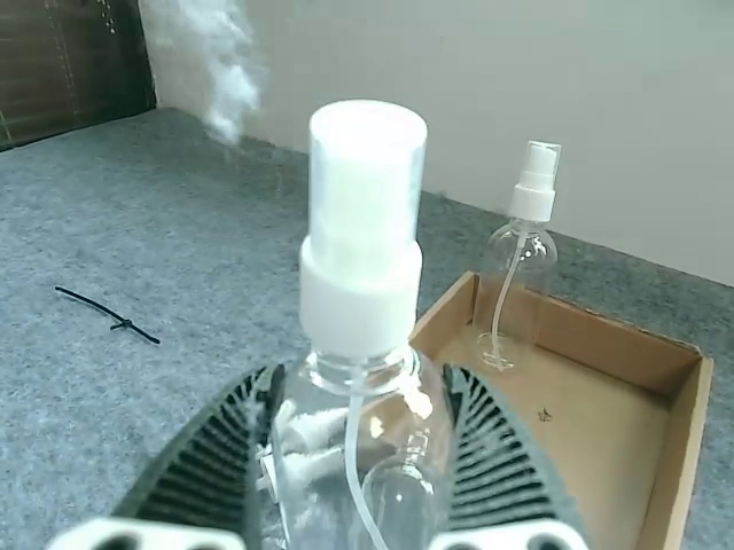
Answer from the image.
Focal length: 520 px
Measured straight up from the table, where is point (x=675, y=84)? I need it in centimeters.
14.4 cm
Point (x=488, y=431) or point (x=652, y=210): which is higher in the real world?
point (x=488, y=431)
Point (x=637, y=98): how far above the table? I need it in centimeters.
12.9 cm
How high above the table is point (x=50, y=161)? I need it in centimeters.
0.0 cm
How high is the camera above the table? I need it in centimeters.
24.3 cm
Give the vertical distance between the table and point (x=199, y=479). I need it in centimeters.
16.0 cm
